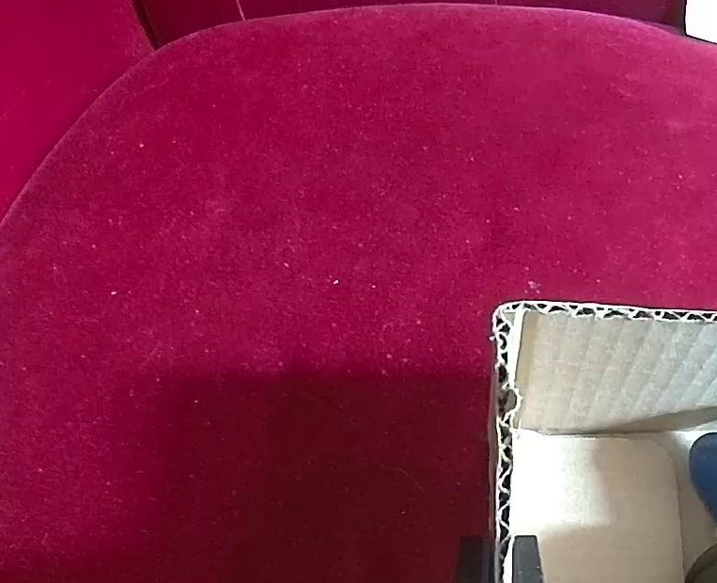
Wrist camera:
Point (62, 320) lies at roughly 24 centimeters from the camera.
Of the two, point (405, 275) and point (237, 152), the farther is point (237, 152).
Straight-line distance, point (405, 275) to point (441, 44): 17 centimeters.
From the lens, point (48, 452) is about 20 centimeters away.
For point (100, 421) versus point (108, 266), closer to the camera is point (100, 421).
The picture puts point (441, 44) at a depth of 32 centimeters.
